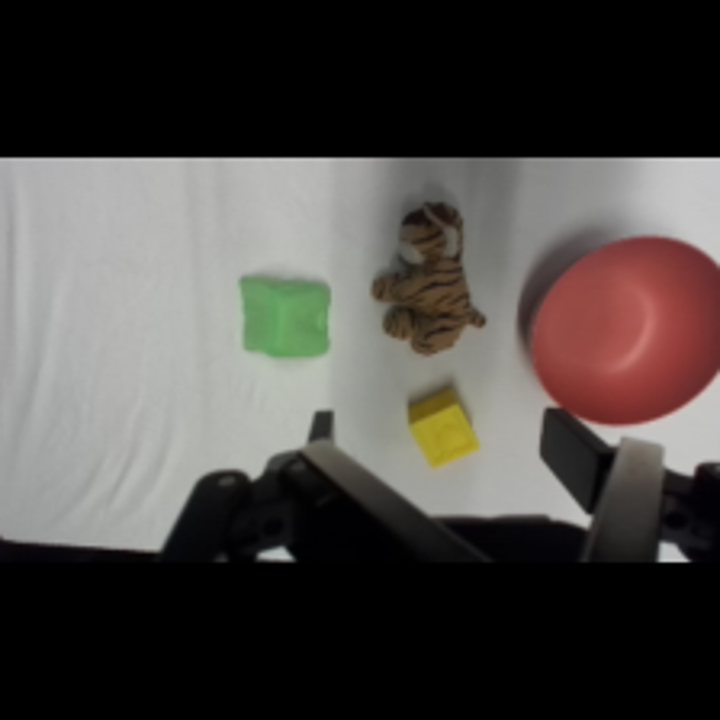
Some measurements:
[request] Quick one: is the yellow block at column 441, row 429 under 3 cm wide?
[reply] No.
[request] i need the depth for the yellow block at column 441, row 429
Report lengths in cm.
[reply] Estimated at 39.6 cm.
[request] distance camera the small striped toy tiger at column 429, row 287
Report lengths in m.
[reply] I'd say 0.351 m.
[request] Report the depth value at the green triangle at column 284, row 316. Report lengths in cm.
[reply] Looks like 38.4 cm.
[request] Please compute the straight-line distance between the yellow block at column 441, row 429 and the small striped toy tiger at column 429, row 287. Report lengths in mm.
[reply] 144 mm
